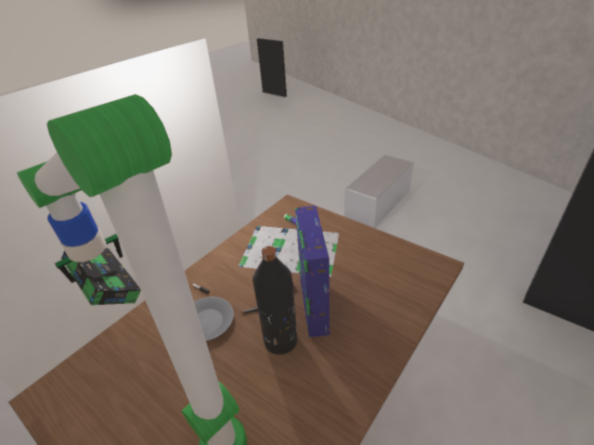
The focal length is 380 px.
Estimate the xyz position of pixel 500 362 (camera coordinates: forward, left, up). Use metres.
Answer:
(1.555, -0.843, -0.582)

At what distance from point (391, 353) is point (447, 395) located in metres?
0.731

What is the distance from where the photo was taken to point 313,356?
3.054 ft

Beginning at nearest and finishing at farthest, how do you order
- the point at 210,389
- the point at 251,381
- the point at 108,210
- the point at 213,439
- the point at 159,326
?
the point at 108,210
the point at 159,326
the point at 210,389
the point at 213,439
the point at 251,381

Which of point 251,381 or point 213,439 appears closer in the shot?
point 213,439

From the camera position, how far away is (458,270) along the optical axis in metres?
1.133

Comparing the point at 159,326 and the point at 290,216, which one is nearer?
the point at 159,326

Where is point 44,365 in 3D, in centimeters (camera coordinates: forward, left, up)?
(129.6, 87.2, -49.4)

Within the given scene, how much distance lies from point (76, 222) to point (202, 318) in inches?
17.70

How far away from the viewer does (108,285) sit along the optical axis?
30.87 inches

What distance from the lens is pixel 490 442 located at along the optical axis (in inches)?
51.99

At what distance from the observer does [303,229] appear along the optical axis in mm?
890

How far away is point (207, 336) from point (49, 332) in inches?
26.52

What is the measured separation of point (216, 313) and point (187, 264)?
691 millimetres

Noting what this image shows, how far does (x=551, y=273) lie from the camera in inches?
63.84

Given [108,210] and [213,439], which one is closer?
[108,210]

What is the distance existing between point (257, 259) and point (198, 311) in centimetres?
26.0

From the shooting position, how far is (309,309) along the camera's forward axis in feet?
2.971

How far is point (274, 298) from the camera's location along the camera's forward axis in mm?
810

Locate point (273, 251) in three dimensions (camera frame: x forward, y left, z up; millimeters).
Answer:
(781, 49, -61)

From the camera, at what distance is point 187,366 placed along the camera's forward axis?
538 millimetres

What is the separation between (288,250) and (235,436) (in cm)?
60.0

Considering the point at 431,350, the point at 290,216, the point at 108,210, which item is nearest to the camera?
the point at 108,210
